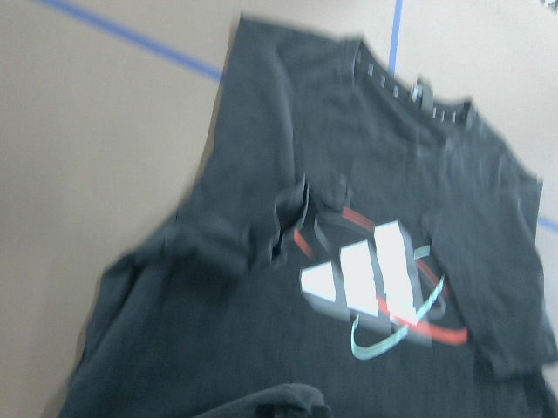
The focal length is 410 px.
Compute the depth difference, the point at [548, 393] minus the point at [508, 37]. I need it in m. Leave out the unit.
-0.222

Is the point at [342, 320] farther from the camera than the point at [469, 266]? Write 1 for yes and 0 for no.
0

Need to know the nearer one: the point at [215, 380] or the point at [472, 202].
point at [215, 380]

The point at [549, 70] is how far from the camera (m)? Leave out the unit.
0.727

